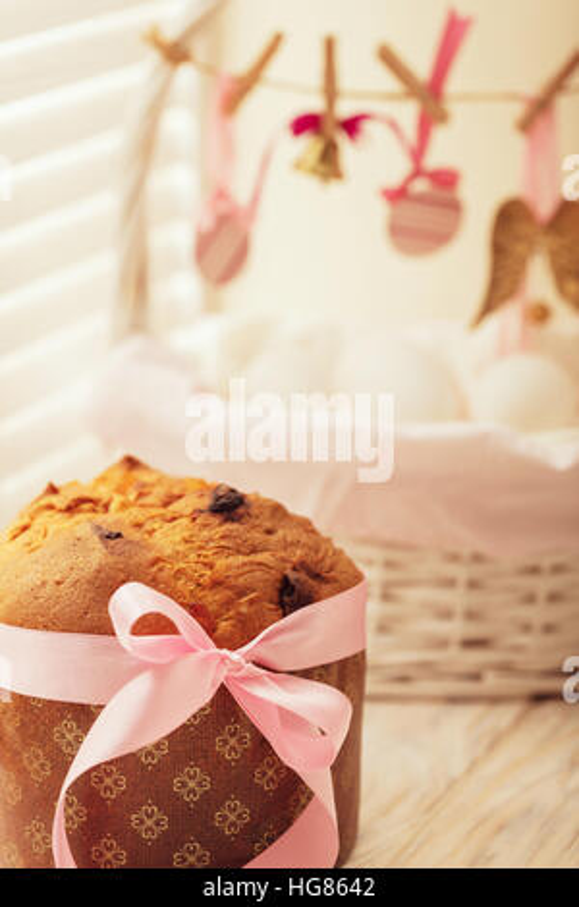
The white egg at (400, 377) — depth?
The image puts the white egg at (400, 377) at a depth of 29.8 inches.
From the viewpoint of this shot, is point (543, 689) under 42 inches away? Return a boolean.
true
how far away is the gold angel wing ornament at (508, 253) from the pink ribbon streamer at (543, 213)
The gold angel wing ornament at (508, 253) lies at a distance from the pink ribbon streamer at (543, 213) of about 1.2 inches.
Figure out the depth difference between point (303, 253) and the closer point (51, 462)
The extra depth of point (303, 253) over point (51, 462) is 5.7 inches.
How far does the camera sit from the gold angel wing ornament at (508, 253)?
In this image, the depth of the gold angel wing ornament at (508, 253) is roughly 29.9 inches.
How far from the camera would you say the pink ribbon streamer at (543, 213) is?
The camera's distance to the pink ribbon streamer at (543, 213) comes out to 30.5 inches.
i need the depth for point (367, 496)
From the viewpoint of this photo, point (367, 496) is 26.8 inches away.
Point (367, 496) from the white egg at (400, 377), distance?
Measured point to point, point (367, 496) and the white egg at (400, 377) are 3.5 inches apart.
